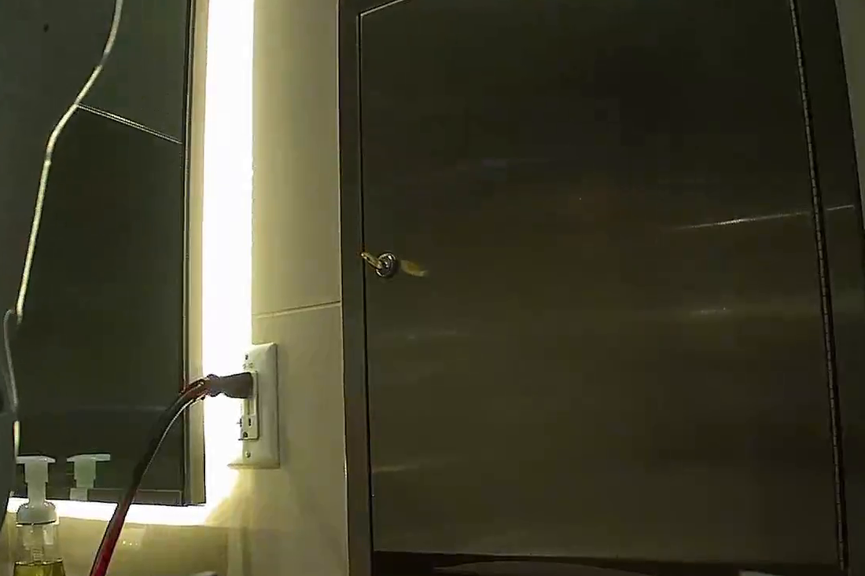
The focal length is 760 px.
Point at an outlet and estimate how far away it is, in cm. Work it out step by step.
Pixel: (259, 447)
Edge pixels: (255, 346), (255, 467)
Apparent size = 467 - 346 = 121 px
Actual size ≈ 11.8 cm
Distance from the camera = focal length × actual size / apparent size = 760 × 11.8 / 121 = 74.1 cm
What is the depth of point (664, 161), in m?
0.558
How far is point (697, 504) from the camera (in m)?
0.536
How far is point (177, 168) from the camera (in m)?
0.734
